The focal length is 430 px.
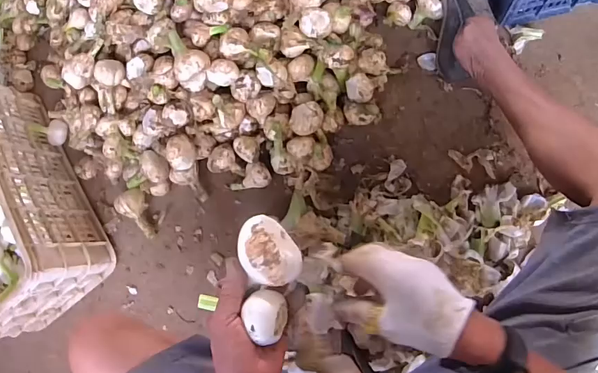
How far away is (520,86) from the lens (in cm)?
57.4

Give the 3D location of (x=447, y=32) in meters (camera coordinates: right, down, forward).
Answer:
(0.263, -0.273, 0.692)

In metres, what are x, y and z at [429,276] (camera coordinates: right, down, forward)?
(0.116, 0.079, 0.362)

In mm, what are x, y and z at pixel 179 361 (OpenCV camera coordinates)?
(-145, 215, 480)

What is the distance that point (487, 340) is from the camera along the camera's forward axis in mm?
330

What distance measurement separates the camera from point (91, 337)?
0.46 meters

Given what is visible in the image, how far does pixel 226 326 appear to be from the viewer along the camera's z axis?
15.20 inches

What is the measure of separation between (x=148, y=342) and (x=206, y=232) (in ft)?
1.11

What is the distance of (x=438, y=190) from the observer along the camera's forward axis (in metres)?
0.74

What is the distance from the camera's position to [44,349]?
857 millimetres

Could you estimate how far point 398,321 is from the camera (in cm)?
35.4

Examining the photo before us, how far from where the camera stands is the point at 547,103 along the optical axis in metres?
0.52

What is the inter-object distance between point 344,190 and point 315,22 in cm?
29.8

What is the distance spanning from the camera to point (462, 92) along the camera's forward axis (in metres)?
0.74

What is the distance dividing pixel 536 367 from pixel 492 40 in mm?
527
